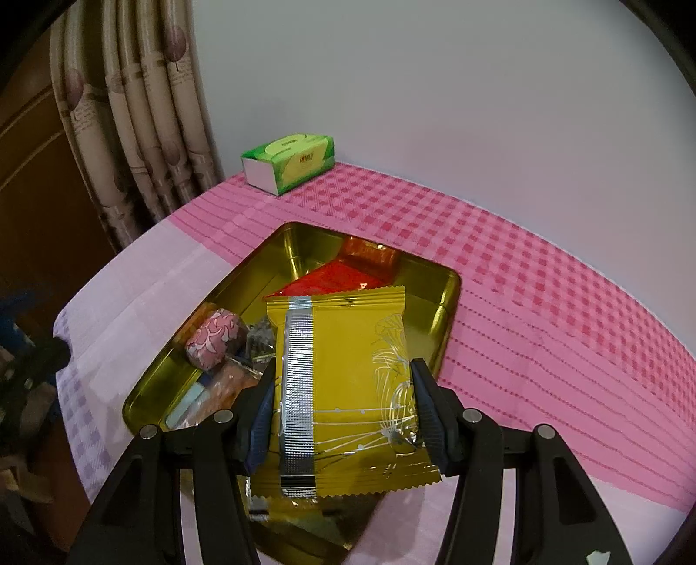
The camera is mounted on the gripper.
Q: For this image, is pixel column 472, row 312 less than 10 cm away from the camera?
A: No
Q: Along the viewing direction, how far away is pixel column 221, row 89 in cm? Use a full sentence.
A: Looking through the camera, pixel column 221, row 89 is about 50.1 cm away.
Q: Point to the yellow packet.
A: column 344, row 383
